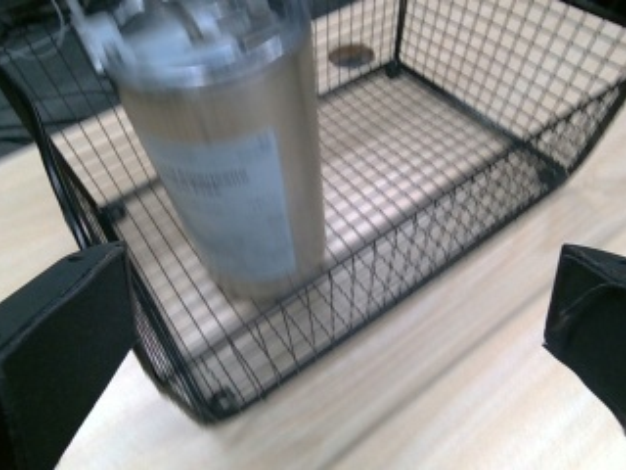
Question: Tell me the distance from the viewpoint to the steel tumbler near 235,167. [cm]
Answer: 17.9 centimetres.

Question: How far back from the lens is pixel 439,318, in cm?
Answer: 27.9 centimetres.

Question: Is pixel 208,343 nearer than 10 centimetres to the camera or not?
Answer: No.

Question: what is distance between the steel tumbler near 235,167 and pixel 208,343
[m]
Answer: 0.141 metres.

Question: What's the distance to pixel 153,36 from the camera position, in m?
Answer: 0.171 metres.

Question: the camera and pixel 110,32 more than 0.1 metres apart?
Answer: Yes.

